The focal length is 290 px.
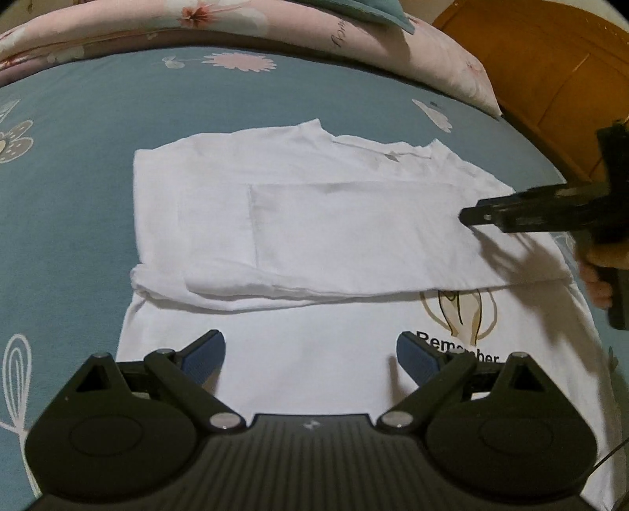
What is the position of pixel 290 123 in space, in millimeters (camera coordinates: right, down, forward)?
(-25, -168, 315)

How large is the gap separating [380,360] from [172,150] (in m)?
0.240

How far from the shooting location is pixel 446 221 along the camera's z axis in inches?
9.97

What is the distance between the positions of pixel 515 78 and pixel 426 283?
1.075 metres

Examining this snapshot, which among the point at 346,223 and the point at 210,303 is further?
the point at 346,223

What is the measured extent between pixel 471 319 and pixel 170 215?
0.755 ft

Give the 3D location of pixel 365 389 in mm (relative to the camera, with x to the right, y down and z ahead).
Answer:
(30, 68, 150)

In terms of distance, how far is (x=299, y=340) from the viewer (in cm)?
16.0

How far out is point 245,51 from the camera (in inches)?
19.93

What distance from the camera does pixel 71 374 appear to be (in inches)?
4.31

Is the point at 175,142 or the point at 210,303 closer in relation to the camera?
the point at 210,303

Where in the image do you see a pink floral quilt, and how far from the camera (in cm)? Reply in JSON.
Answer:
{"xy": [235, 19], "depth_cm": 45.0}

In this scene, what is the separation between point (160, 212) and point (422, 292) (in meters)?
0.195

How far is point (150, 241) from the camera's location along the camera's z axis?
16.5 centimetres

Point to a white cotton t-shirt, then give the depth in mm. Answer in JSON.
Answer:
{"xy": [314, 235], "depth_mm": 202}

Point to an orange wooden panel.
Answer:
(550,70)

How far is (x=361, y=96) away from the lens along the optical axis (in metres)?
0.444

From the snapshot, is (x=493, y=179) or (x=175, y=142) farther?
(x=493, y=179)

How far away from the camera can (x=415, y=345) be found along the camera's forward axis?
0.121 metres

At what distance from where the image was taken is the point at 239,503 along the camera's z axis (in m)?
0.036
